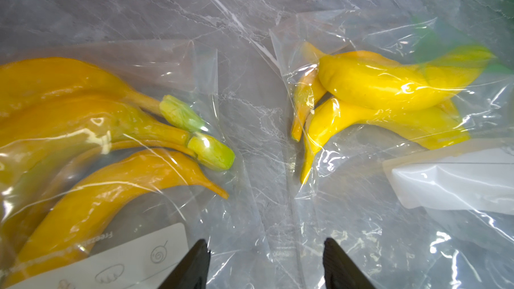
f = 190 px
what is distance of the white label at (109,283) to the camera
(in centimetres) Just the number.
10.8
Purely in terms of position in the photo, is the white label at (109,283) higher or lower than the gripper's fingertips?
lower
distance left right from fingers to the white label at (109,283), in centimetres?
9.0 to the left
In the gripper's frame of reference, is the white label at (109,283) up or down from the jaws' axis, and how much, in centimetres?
2.8 down
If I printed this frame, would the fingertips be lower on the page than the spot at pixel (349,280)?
no
